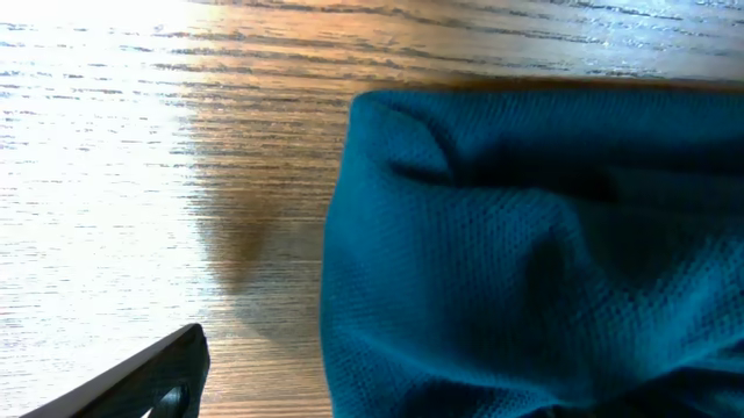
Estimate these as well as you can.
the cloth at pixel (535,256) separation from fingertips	47 millimetres
